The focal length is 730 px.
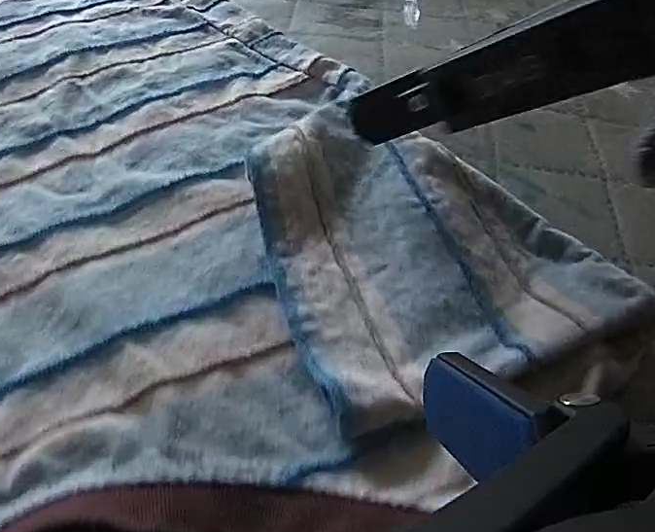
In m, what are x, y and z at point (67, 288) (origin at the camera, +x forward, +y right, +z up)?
(0.227, -0.085, -0.008)

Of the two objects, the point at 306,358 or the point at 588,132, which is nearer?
the point at 306,358

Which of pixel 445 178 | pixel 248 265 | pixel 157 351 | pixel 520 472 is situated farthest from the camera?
pixel 445 178

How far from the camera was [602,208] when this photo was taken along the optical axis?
0.951ft

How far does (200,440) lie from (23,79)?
23.6 cm

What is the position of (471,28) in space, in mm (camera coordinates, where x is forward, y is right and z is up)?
(424, 92, 142)

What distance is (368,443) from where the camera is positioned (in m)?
0.192

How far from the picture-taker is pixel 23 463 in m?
0.174

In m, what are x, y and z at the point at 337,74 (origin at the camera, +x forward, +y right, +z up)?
(0.338, 0.006, 0.091)

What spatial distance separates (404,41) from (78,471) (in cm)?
30.8

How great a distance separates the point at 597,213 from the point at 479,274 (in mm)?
79

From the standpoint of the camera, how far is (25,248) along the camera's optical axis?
240 millimetres

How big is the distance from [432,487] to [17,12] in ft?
1.204

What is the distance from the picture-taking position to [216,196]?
0.270 metres

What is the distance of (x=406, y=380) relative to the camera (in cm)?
20.4

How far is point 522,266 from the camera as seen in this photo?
0.249m

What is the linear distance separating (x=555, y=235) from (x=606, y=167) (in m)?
0.083

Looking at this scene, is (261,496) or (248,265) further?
(248,265)

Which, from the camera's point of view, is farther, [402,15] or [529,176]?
[402,15]

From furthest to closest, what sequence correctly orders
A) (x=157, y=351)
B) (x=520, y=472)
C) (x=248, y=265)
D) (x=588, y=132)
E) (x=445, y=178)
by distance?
(x=588, y=132) → (x=445, y=178) → (x=248, y=265) → (x=157, y=351) → (x=520, y=472)

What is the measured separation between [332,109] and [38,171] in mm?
123

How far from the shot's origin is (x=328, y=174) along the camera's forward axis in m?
0.266

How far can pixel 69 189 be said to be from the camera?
0.269m
